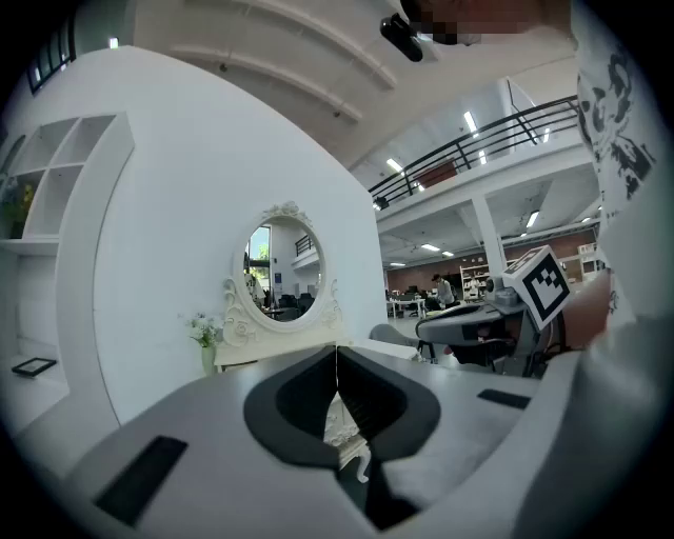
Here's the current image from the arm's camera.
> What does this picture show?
A fisheye view over a gripper shows a white dressing table with an ornate oval mirror against a white wall, with a large open workspace and an upper balcony beyond.
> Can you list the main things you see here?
I can see an ornate white mirror, a vase of flowers, white shelves, a black-and-white marker cube, a balcony railing and a gripper.
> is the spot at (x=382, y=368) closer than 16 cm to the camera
yes
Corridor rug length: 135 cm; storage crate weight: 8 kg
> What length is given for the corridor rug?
The corridor rug is listed as 135 cm long.
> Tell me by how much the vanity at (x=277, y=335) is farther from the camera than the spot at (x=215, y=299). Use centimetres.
11.0 cm
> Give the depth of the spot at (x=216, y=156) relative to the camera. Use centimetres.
67.2 cm
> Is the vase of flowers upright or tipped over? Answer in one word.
Upright
